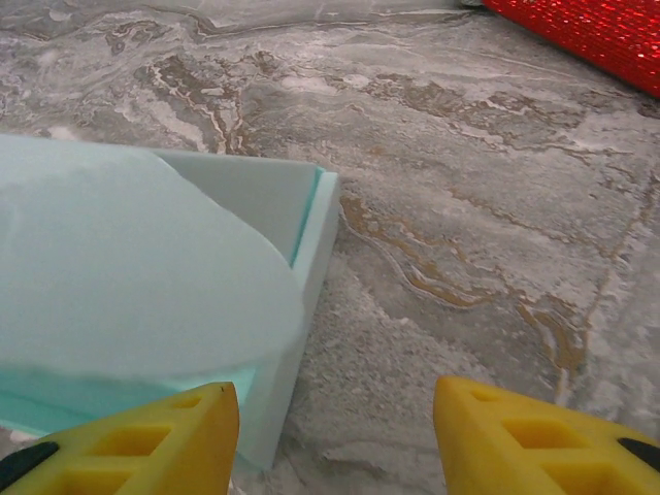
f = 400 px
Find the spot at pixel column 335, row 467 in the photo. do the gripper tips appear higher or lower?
higher
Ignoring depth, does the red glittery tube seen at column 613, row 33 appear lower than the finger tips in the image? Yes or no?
no
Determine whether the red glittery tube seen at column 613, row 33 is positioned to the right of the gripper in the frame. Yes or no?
yes
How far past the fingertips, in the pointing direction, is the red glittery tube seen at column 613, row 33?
about 6.5 in
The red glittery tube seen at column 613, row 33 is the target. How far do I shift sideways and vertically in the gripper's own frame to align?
right: 5.7 in and up: 3.3 in
